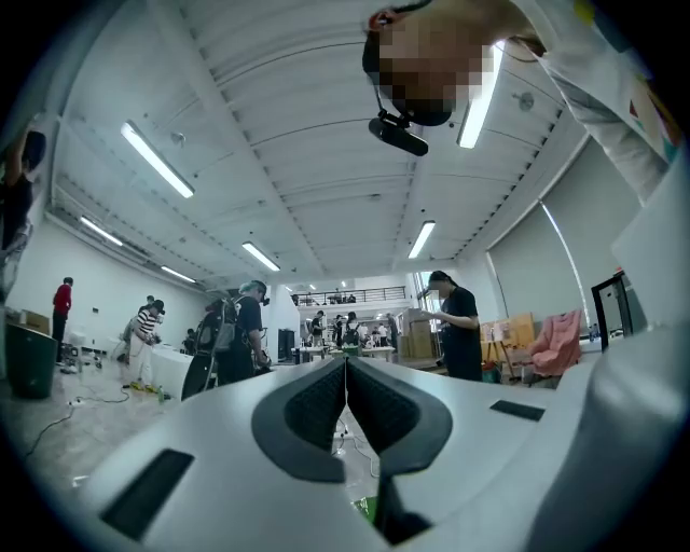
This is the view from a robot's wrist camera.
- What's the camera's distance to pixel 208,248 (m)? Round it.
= 2.88
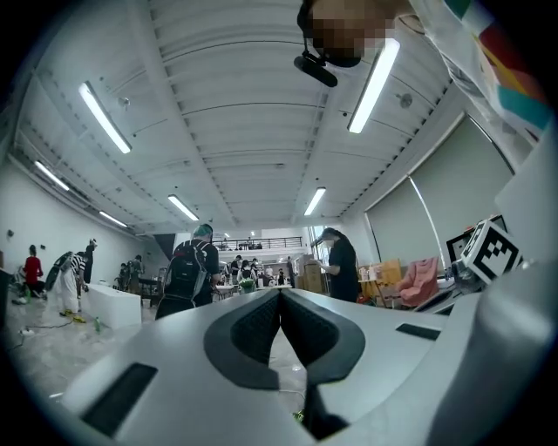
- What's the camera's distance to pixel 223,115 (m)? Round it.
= 1.33
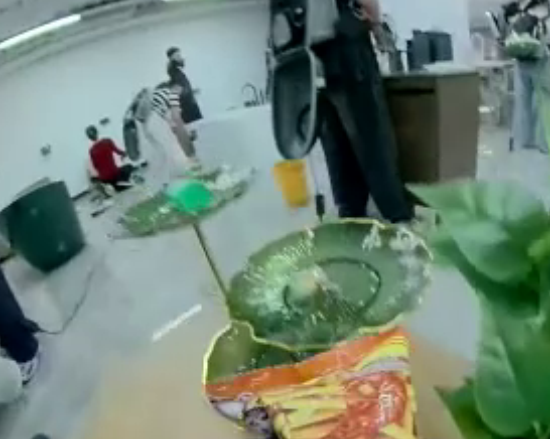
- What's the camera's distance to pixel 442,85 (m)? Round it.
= 1.16
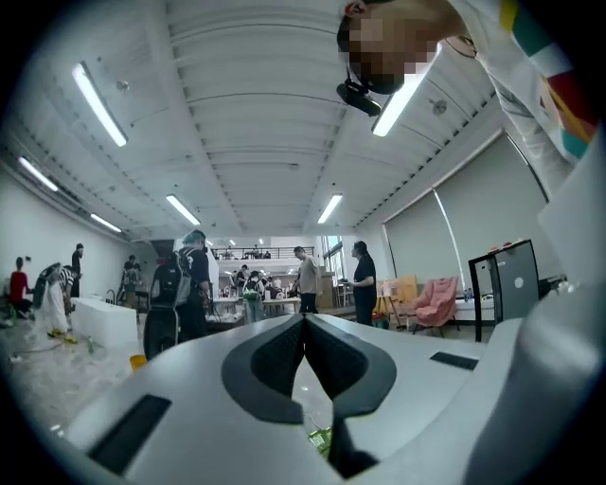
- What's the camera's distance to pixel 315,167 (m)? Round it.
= 2.23
